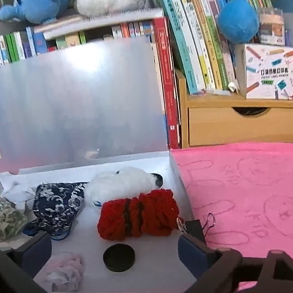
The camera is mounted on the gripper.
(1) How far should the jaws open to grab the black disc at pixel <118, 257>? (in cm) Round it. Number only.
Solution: 3
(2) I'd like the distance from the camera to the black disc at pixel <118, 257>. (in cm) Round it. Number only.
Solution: 24
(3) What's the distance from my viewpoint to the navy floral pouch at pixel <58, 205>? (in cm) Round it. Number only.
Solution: 29
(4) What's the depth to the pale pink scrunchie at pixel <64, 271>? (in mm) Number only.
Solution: 220
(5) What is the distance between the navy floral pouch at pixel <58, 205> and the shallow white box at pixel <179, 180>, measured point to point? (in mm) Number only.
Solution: 155
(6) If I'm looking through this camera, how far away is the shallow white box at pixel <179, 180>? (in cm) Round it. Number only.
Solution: 30
